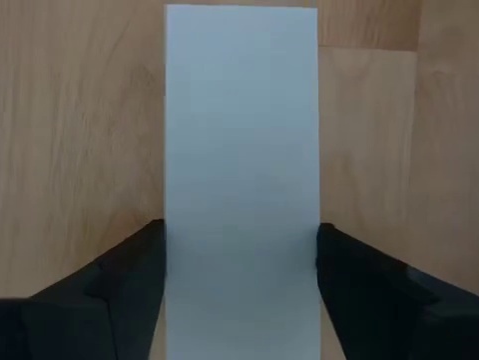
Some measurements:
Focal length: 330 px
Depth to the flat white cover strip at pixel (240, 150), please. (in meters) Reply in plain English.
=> Depth: 0.106 m.
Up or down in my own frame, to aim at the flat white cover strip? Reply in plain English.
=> Up, as the camera sees it.
